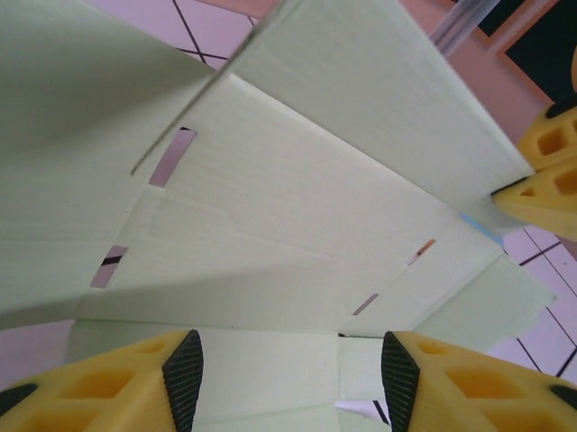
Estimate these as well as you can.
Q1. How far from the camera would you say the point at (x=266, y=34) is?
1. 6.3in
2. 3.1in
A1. 2

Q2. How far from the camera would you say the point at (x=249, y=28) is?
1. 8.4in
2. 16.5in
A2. 2

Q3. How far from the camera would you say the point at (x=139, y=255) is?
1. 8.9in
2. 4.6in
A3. 2

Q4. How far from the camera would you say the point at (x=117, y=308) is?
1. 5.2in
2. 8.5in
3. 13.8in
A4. 1

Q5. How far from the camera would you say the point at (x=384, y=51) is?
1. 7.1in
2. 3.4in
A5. 2

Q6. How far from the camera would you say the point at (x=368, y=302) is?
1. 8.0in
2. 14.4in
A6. 1

